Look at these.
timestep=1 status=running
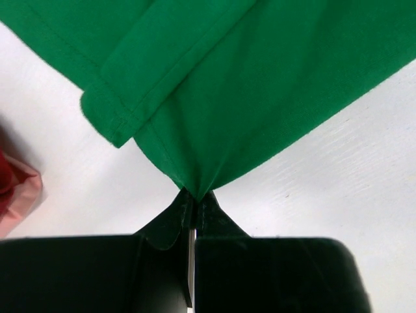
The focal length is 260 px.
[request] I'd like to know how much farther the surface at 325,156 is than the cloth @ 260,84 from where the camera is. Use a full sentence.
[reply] The difference in camera distance, the surface at 325,156 minus the cloth @ 260,84, is 2.3 cm.
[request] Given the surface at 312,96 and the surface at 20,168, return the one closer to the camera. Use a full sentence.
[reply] Of the surface at 312,96 and the surface at 20,168, the lower depth value goes to the surface at 312,96.
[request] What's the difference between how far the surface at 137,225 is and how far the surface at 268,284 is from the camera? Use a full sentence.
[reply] Depth-wise, the surface at 137,225 exceeds the surface at 268,284 by 18.9 cm.
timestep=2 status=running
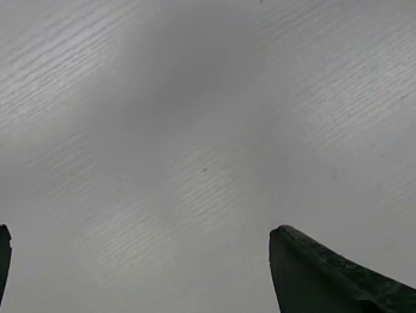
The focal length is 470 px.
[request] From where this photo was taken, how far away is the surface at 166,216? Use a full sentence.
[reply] The camera sees the surface at 166,216 at a depth of 29.2 cm.
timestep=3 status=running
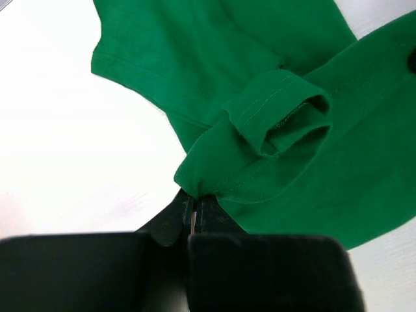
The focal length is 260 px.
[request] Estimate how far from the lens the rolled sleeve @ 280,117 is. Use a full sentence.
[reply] The camera sees the rolled sleeve @ 280,117 at a depth of 10.4 cm.
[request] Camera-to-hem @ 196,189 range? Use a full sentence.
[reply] The camera sees the hem @ 196,189 at a depth of 12.2 cm.
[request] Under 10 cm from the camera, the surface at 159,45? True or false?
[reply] False.
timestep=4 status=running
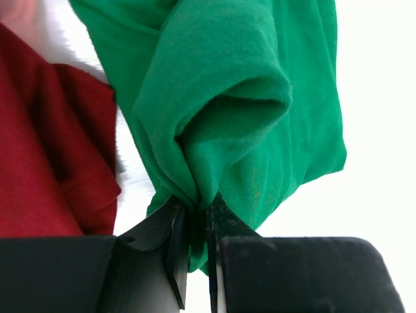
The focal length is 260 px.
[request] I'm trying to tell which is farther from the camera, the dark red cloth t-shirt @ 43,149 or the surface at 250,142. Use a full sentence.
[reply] Comparing how far the dark red cloth t-shirt @ 43,149 and the surface at 250,142 are from the camera, the farther is the dark red cloth t-shirt @ 43,149.
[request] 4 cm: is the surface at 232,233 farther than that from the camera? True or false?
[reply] True.
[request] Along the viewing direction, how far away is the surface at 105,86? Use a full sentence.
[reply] The surface at 105,86 lies at roughly 16.6 cm from the camera.
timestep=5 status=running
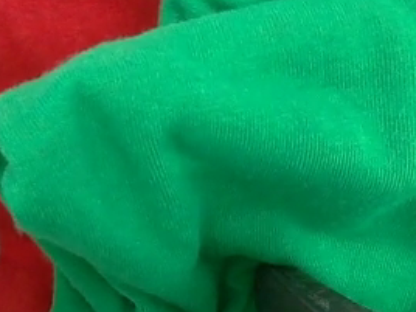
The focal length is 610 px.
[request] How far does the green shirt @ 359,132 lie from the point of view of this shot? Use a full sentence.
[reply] The distance from the camera to the green shirt @ 359,132 is 11.7 cm.
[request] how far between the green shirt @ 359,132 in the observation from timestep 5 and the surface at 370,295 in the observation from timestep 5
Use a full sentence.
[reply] The distance from the green shirt @ 359,132 in the observation from timestep 5 to the surface at 370,295 in the observation from timestep 5 is 4.3 cm.
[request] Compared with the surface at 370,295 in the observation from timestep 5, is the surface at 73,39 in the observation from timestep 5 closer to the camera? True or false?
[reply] False.
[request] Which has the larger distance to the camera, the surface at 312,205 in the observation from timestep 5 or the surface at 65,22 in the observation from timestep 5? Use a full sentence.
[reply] Of the two, the surface at 312,205 in the observation from timestep 5 and the surface at 65,22 in the observation from timestep 5, the farther is the surface at 65,22 in the observation from timestep 5.
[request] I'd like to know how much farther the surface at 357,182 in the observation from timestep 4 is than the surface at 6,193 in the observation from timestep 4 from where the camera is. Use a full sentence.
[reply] The depth gap between the surface at 6,193 in the observation from timestep 4 and the farther surface at 357,182 in the observation from timestep 4 is 12.5 cm.
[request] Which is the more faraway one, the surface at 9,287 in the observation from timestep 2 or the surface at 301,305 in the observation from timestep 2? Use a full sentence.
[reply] Ranking the surface at 9,287 in the observation from timestep 2 and the surface at 301,305 in the observation from timestep 2 by depth, the farther comes out as the surface at 9,287 in the observation from timestep 2.
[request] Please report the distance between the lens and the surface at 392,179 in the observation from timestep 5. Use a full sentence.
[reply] The range from the camera to the surface at 392,179 in the observation from timestep 5 is 11.8 cm.
